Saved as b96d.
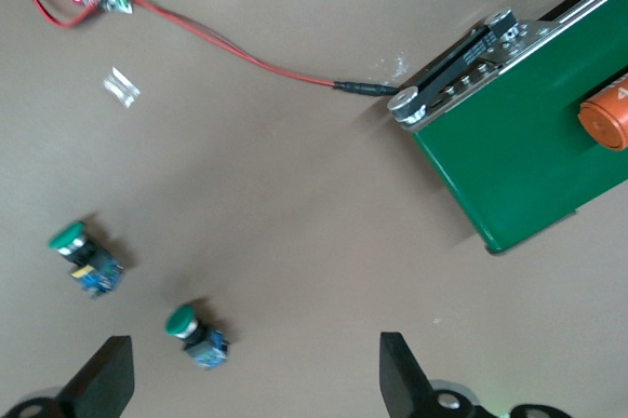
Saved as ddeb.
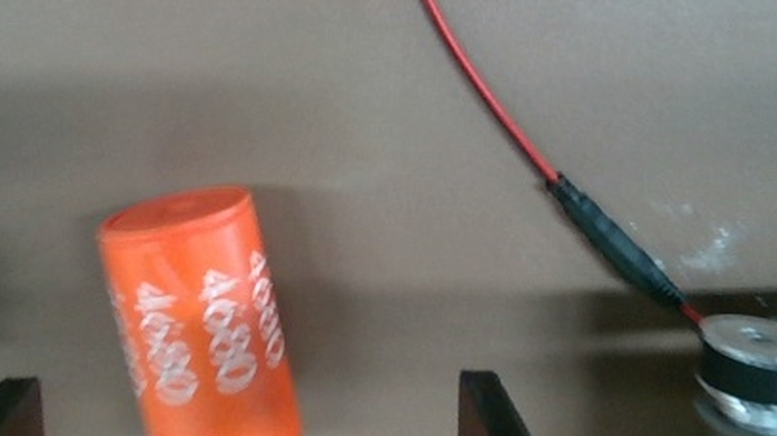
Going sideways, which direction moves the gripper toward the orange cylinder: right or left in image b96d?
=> right
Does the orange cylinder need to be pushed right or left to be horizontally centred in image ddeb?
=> right
